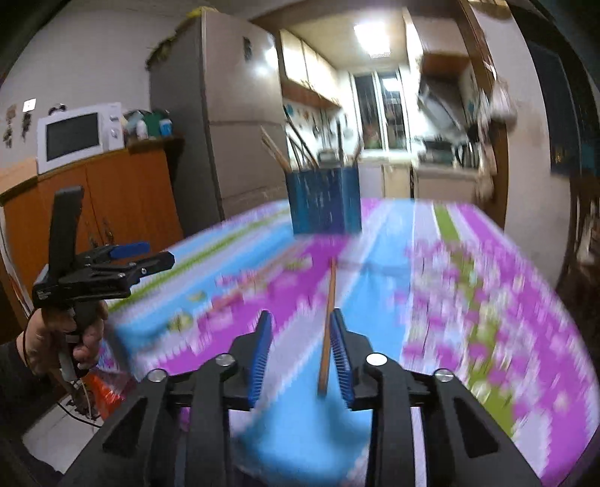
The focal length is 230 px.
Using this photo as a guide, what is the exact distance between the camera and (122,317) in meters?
0.256

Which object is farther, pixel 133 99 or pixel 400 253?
pixel 133 99

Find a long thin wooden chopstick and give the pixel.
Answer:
(328, 321)

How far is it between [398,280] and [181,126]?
1132 mm

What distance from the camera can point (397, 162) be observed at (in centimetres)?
252.0

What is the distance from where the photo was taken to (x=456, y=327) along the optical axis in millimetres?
171

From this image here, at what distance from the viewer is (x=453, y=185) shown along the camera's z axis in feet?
3.990

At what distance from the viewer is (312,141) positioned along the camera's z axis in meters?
2.863

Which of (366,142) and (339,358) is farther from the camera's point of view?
(366,142)

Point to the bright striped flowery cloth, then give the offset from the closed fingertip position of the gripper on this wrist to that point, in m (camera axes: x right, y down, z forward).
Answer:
(468, 262), offset (0.247, -0.027, 0.143)

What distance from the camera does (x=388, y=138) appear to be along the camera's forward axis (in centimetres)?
292.5

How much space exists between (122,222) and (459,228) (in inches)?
44.09

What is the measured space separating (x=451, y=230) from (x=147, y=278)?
23.93 inches

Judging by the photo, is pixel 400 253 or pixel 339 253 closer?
pixel 400 253

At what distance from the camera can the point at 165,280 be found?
358 millimetres

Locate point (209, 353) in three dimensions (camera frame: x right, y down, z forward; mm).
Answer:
(-85, 92, 194)

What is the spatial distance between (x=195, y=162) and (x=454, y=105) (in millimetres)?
2079

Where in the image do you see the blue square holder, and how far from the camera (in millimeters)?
[324,202], 427 millimeters

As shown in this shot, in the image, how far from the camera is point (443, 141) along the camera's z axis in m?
1.555

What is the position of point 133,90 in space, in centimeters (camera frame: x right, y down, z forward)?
(-98.9, -99.0, 83.8)
